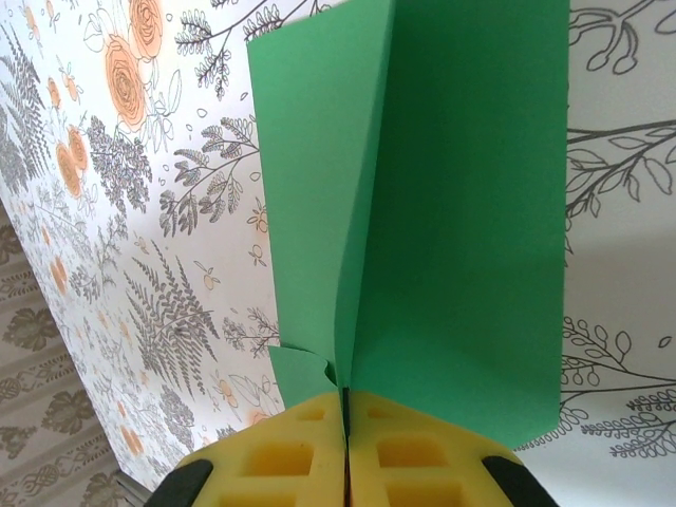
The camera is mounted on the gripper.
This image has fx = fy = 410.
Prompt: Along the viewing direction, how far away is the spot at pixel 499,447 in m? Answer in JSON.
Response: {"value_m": 0.06}

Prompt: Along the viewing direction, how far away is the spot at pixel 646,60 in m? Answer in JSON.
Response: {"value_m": 0.07}

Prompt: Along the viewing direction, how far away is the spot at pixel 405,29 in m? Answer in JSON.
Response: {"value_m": 0.09}

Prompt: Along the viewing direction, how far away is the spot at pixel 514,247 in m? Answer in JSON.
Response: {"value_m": 0.09}

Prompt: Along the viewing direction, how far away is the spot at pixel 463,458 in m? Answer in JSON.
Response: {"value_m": 0.06}

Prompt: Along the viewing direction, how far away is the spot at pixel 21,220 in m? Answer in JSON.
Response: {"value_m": 0.50}

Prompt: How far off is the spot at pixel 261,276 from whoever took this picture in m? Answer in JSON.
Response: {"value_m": 0.17}

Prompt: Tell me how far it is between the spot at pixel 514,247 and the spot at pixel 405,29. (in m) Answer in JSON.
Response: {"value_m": 0.05}

